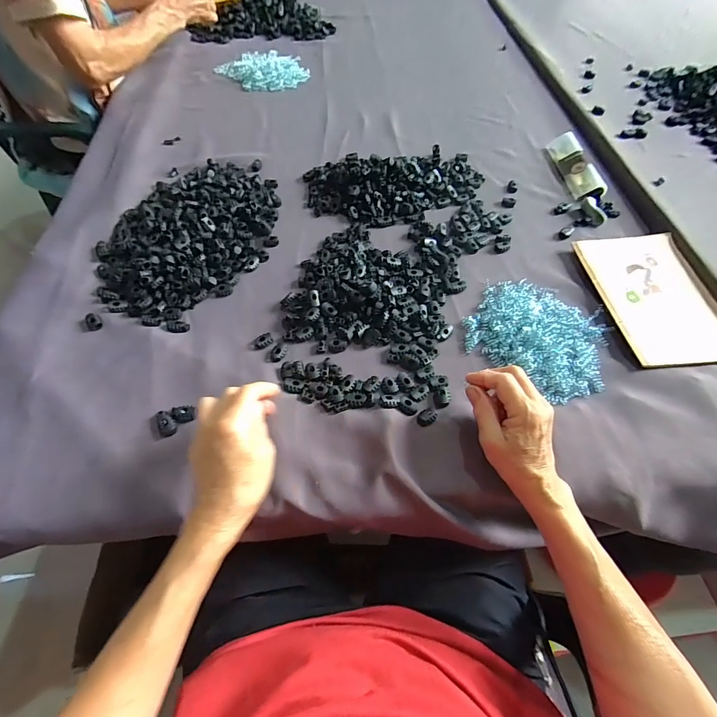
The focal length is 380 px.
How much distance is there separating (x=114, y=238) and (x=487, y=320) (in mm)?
538

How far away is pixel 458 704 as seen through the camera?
0.283m

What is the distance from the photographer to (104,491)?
373 mm

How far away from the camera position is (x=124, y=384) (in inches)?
16.79

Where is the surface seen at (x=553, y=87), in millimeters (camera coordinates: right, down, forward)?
(423, -589, 826)

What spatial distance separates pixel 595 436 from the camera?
0.405 m

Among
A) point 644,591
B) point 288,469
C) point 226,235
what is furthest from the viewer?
point 644,591

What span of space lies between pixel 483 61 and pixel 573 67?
202mm

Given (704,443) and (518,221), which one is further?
(518,221)

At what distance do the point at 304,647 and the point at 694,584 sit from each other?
27.93 inches

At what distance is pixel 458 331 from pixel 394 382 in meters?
0.114

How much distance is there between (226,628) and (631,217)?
0.782 metres

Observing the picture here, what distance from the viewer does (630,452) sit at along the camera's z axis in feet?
1.302

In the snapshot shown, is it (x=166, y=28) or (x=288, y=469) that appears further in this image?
(x=166, y=28)

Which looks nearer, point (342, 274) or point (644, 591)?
point (342, 274)

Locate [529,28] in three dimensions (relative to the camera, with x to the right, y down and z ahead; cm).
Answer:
(45.4, -87.6, 101.0)

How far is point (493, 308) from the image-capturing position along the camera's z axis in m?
0.487

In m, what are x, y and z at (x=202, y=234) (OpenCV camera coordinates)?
(-0.220, -0.175, 0.536)

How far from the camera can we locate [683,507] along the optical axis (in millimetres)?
399

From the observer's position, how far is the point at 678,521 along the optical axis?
1.326ft

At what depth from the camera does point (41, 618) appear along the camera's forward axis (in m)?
0.808

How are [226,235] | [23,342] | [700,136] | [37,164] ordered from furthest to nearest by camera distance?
1. [37,164]
2. [700,136]
3. [226,235]
4. [23,342]

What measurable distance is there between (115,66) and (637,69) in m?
1.098
